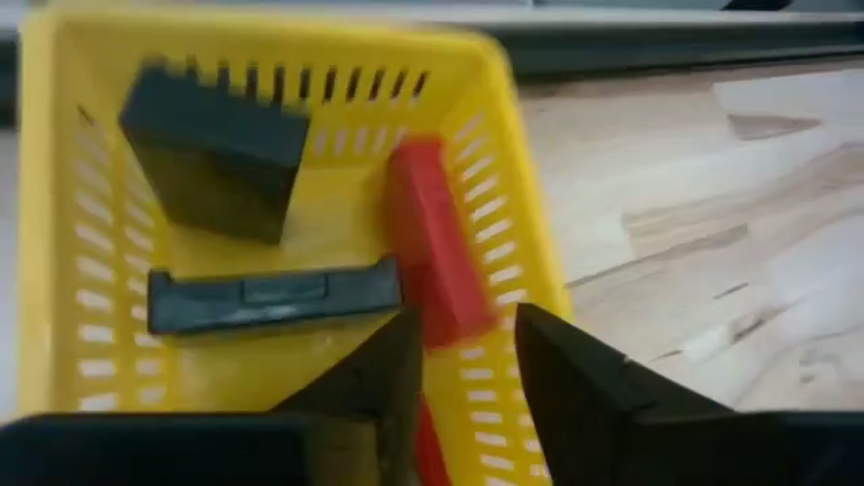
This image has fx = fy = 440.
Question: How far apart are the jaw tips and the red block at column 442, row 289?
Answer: around 20 mm

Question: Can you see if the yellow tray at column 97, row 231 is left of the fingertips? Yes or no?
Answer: yes

